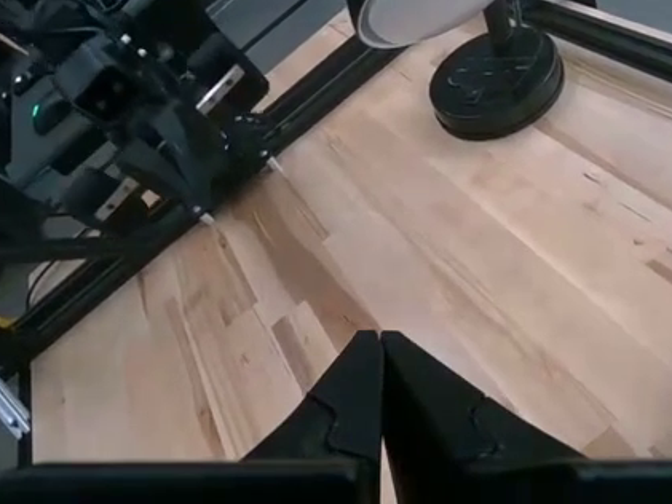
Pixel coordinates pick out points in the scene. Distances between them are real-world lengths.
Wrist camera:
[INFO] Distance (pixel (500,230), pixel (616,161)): 4.2 in
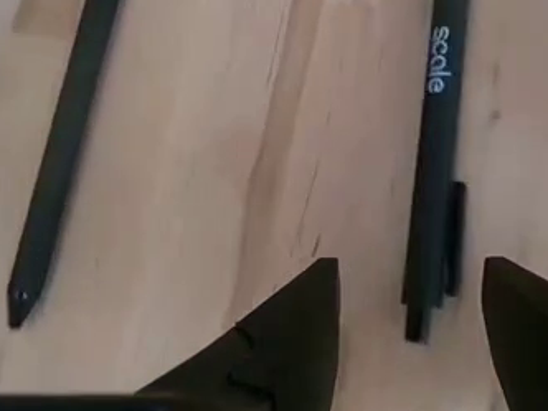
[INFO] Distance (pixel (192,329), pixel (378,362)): 2.4 in
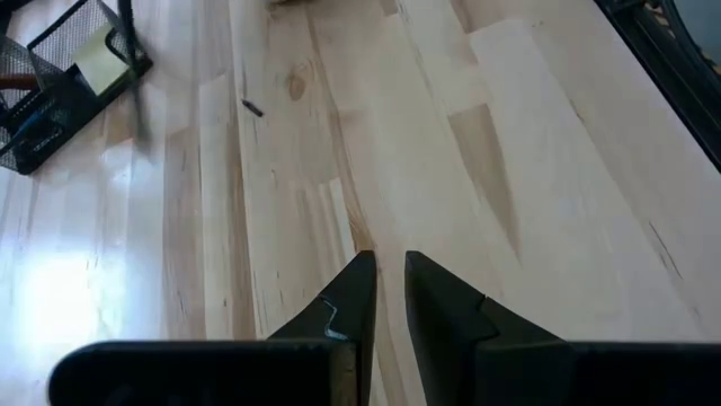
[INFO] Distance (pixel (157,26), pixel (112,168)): 7.7 in
